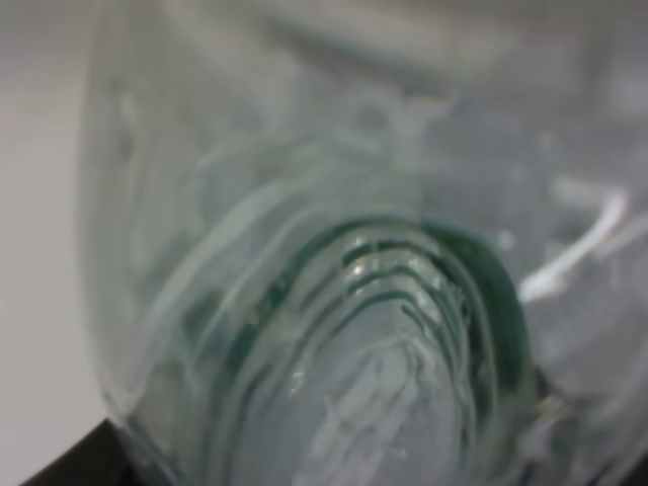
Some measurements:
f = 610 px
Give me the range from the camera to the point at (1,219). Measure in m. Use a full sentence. Relative to the camera, the point at (1,219) sits at a depth of 0.188m.
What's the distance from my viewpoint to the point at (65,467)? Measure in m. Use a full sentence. The camera is separated from the point at (65,467) by 0.079m.
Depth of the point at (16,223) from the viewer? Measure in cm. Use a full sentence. Looking through the camera, the point at (16,223) is about 19.4cm away.
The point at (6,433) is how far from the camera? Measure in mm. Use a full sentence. Along the camera's viewing axis, the point at (6,433) is 222mm out.
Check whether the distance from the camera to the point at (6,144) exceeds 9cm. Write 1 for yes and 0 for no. 1
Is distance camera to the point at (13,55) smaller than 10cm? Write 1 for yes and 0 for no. 0
